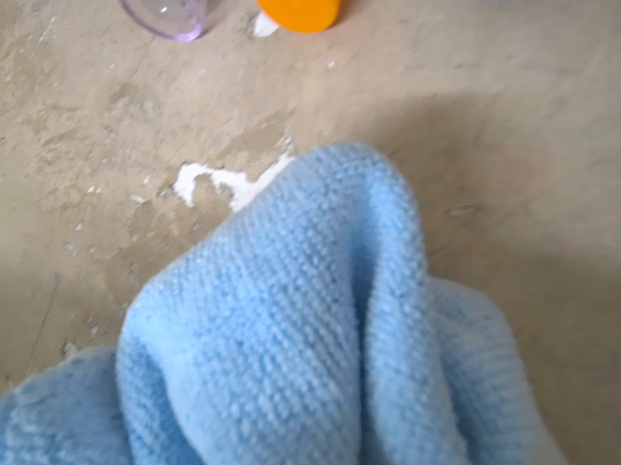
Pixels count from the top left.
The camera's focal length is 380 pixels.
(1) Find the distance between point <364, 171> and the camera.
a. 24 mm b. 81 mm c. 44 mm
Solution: b
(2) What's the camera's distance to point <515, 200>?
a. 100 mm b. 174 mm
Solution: a
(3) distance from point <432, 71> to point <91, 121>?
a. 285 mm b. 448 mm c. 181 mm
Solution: c
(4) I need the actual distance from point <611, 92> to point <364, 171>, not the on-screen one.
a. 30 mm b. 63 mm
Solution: b
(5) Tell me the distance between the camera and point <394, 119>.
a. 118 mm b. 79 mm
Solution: a
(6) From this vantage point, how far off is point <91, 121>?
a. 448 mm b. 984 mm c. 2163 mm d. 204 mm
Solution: d
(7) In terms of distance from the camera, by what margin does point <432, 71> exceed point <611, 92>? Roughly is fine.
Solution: 21 mm
